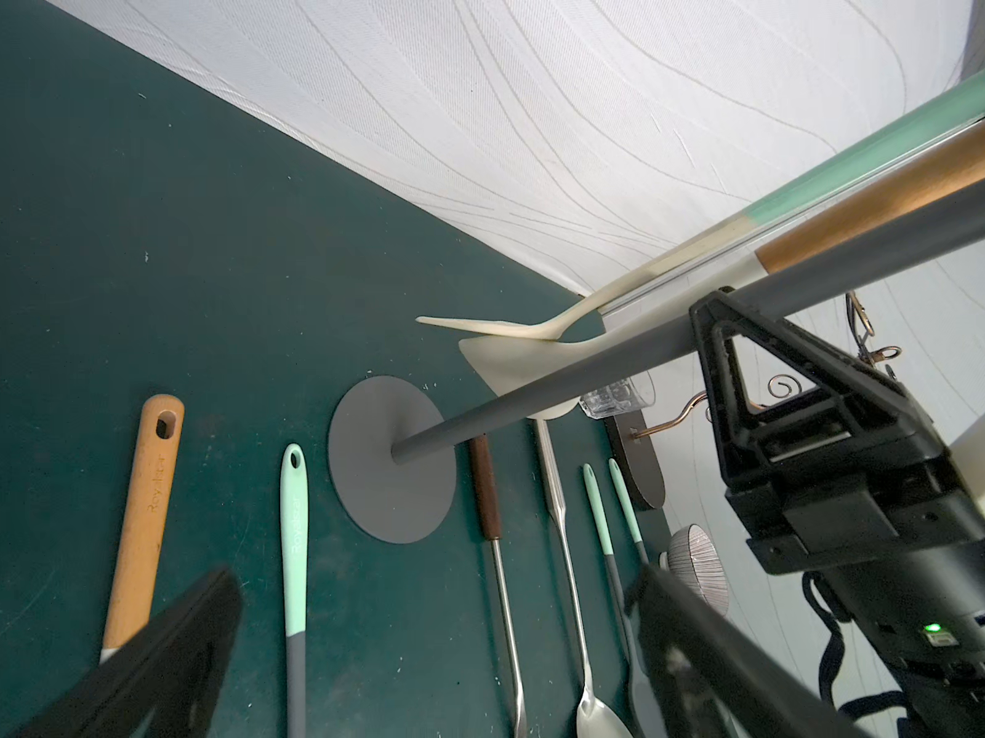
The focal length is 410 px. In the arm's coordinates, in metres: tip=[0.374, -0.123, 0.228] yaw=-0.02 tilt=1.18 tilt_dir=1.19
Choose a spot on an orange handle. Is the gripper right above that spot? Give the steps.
Orange handle: pixel (154, 462)
Going straight down, the gripper lands at: (183, 620)
Error right in the picture ≈ -0.041 m
Error up in the picture ≈ 0.071 m
Picture right, in the arm's axes = (cos(yaw), sin(yaw)) = (cos(-0.02), sin(-0.02)) = (1.000, -0.020)
Picture up, in the arm's axes = (-sin(yaw), cos(yaw)) = (0.020, 1.000)
Move = error right * picture right + error up * picture up = -0.041 * (1.000, -0.020) + 0.071 * (0.020, 1.000) = (-0.040, 0.072) m
Target = tip + move = (0.374, -0.123) + (-0.040, 0.072) = (0.334, -0.051) m
Length of the move = sqrt((-0.040)^2 + 0.072^2) = 0.082 m
Lined up (within 0.02 m)? 0.082 >= 0.02, so no
